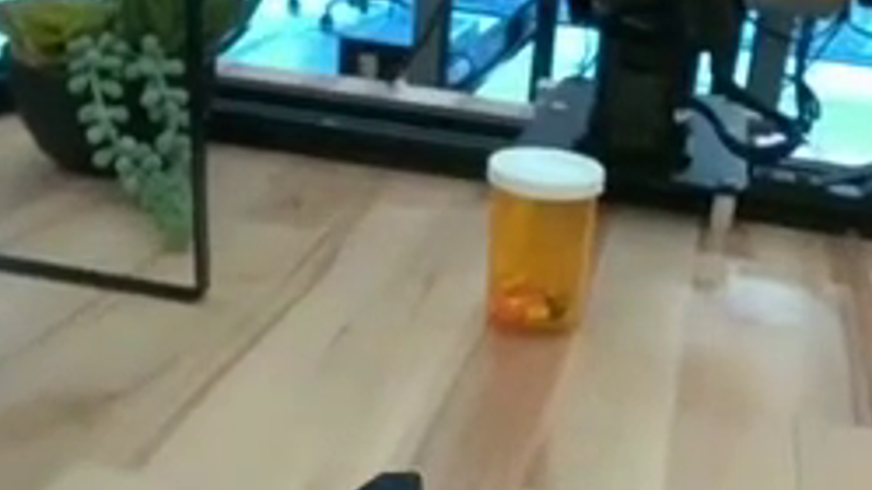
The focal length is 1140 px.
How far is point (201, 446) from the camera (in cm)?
35.6
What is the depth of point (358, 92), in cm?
69.3
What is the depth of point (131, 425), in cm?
36.2
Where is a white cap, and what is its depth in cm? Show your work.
Pixel: (537, 173)
Edge pixels: (488, 175), (604, 175)
Span in pixels = 604 - 488 = 116 px
Real span ≈ 4.5 cm
Distance from the camera = focal length · real span / span in pixels = 1140 · 4.5 / 116 = 44.2 cm
